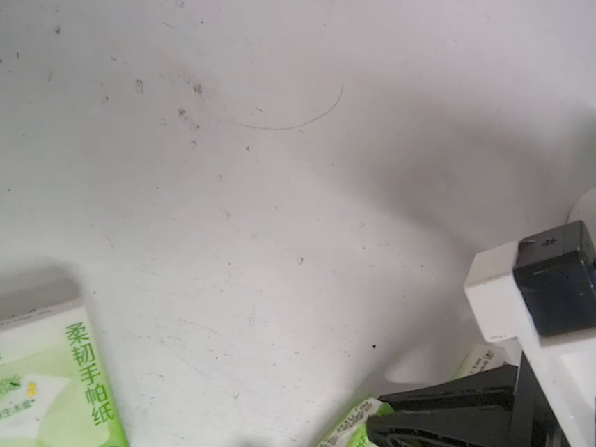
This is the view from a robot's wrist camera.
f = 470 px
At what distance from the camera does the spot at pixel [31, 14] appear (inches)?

Roughly 9in

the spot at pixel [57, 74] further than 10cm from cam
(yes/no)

Yes

